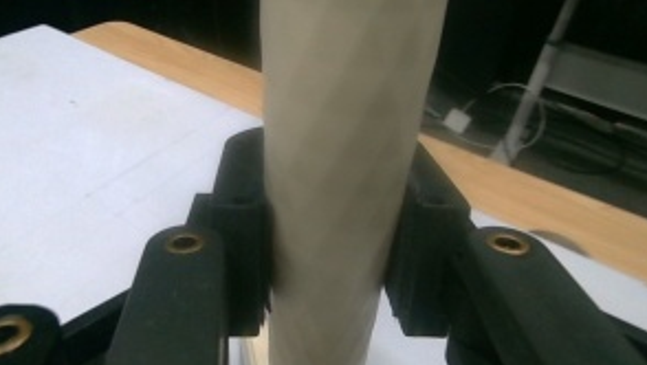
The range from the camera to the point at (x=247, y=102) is 45.0cm.
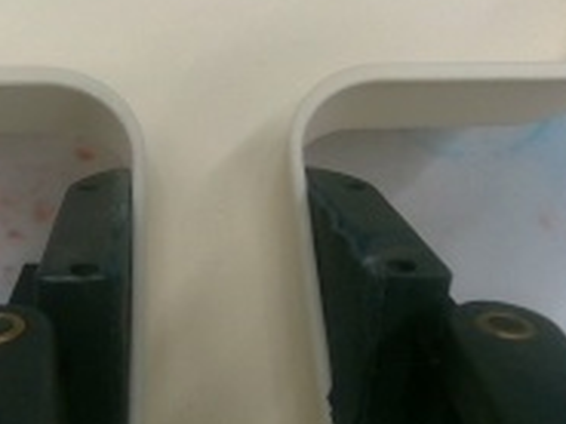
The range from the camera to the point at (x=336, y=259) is 8.6cm.
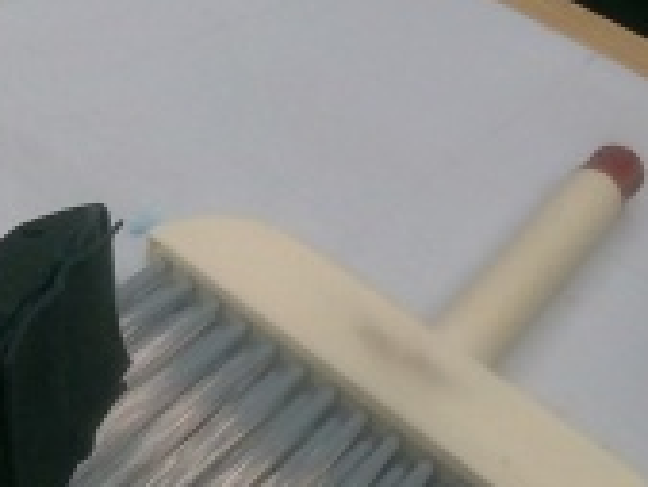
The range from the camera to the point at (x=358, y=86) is 35.1cm.
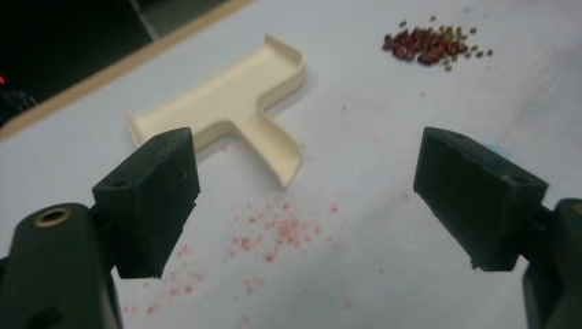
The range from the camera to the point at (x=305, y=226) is 19.0cm.
